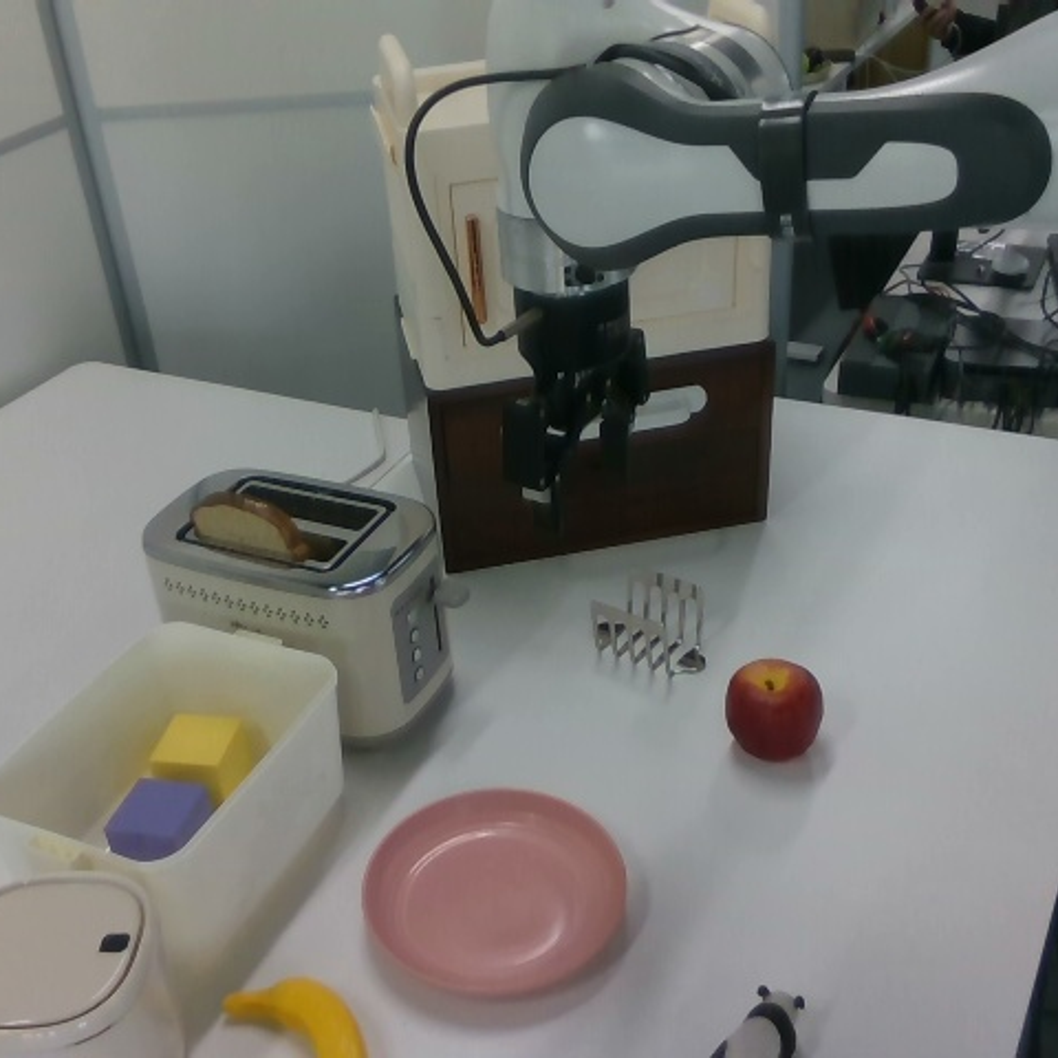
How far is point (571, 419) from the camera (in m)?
0.885
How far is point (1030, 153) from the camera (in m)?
0.588
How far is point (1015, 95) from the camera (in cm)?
58.7
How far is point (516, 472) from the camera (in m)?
0.880
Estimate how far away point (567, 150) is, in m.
0.670
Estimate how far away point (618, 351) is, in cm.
86.6
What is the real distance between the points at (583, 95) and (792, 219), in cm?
12.2
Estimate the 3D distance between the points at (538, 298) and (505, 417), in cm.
7.9
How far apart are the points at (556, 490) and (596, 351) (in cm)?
9.9
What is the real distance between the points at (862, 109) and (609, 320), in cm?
26.1
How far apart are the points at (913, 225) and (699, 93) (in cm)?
13.8
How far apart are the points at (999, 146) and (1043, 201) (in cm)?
3.7
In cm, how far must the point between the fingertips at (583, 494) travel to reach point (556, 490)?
5.8
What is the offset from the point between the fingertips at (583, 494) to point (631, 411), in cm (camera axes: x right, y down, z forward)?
3.4, -5.9, 0.0
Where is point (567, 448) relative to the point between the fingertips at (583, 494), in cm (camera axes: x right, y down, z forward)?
-1.6, -2.9, -6.6
